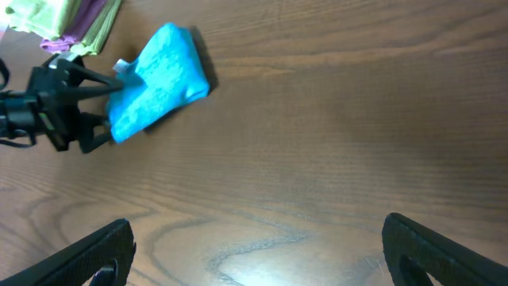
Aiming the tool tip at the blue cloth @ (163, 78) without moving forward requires 12 centimetres left and 1 centimetre up.
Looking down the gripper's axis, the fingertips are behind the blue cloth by 28 centimetres.
